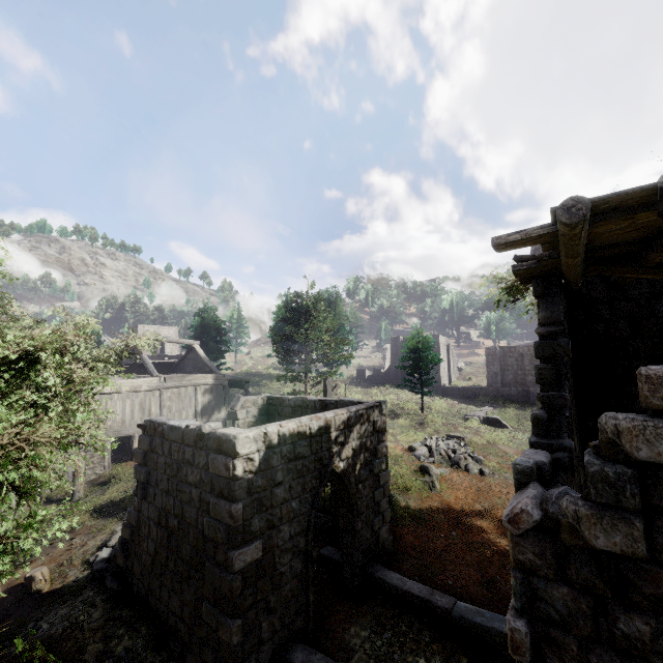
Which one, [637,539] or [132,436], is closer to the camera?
[637,539]

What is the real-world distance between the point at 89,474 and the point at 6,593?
30.5 feet

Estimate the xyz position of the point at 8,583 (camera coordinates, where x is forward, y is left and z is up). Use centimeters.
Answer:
(999, 973, -760)

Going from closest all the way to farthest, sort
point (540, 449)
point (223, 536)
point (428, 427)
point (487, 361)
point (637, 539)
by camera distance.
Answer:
1. point (637, 539)
2. point (540, 449)
3. point (223, 536)
4. point (428, 427)
5. point (487, 361)

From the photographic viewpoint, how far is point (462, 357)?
59594mm

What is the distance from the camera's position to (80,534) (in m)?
12.1

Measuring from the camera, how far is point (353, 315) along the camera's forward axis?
55812mm

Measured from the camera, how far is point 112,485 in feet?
50.8

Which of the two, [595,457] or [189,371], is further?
[189,371]

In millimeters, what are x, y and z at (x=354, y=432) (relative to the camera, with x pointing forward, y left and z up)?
(9562, -672, -2914)

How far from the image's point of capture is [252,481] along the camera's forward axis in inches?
263

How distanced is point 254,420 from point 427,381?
57.2ft

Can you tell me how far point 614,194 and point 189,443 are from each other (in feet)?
27.3

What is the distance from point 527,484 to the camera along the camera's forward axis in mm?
3900

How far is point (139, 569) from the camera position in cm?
862

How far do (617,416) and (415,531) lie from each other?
36.0ft

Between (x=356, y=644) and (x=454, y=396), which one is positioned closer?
(x=356, y=644)

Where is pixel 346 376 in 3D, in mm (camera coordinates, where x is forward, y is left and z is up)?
(44250, -2005, -6015)

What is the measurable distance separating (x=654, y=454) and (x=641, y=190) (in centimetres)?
254

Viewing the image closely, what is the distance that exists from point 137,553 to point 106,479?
11842 millimetres

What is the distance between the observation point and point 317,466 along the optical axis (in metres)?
8.22

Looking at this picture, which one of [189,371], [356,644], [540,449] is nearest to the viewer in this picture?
[540,449]

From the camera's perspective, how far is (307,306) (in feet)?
83.8
